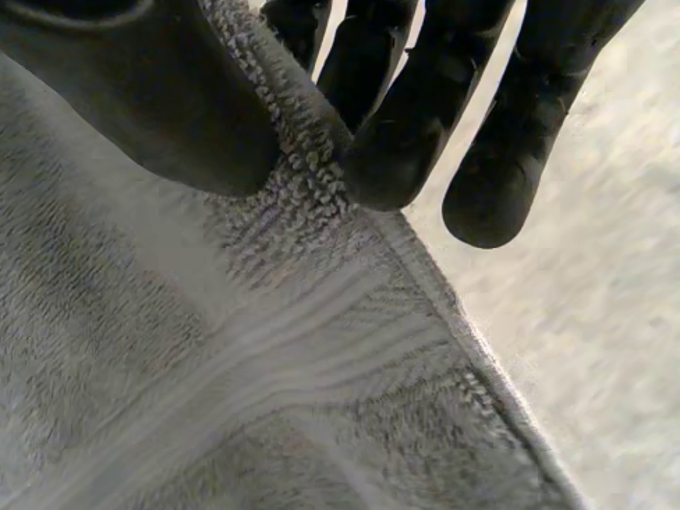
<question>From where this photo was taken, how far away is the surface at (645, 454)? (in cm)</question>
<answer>60.9</answer>
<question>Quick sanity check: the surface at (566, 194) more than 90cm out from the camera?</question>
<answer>no</answer>
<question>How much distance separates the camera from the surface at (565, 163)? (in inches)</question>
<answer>25.4</answer>
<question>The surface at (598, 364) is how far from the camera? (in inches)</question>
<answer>24.7</answer>
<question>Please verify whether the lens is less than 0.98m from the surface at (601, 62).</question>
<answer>yes</answer>
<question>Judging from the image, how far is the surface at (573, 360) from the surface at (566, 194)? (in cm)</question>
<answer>18.9</answer>
